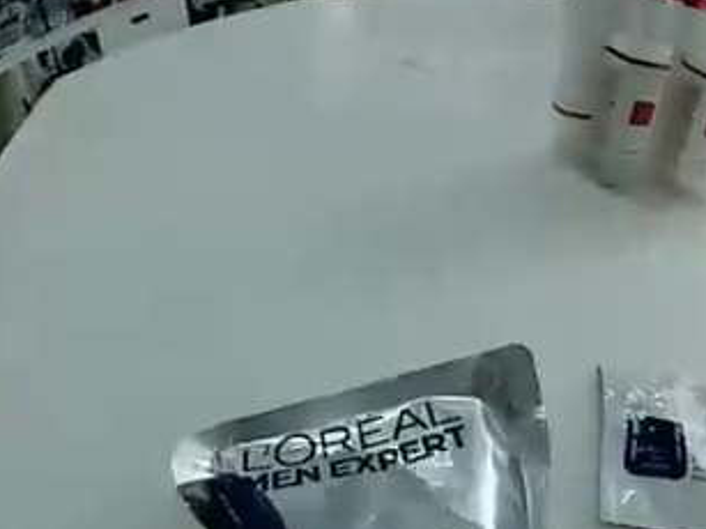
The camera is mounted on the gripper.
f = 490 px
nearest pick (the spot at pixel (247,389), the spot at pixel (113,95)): spot at pixel (247,389)
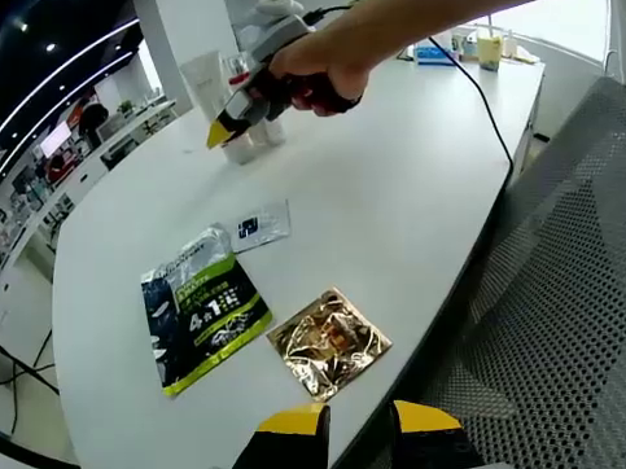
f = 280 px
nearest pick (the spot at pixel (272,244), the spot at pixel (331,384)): spot at pixel (331,384)
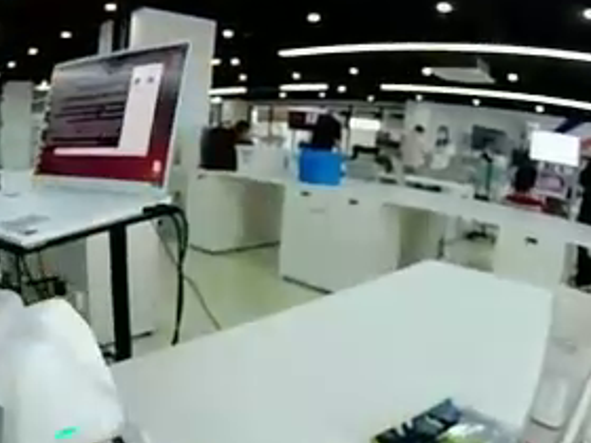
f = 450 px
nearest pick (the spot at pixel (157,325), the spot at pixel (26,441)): spot at pixel (26,441)
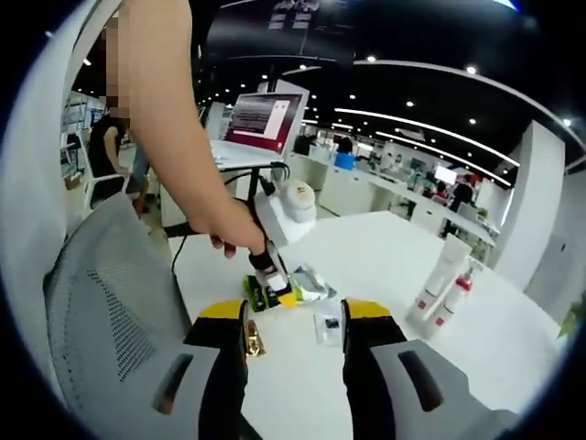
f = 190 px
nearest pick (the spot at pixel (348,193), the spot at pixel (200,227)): spot at pixel (200,227)
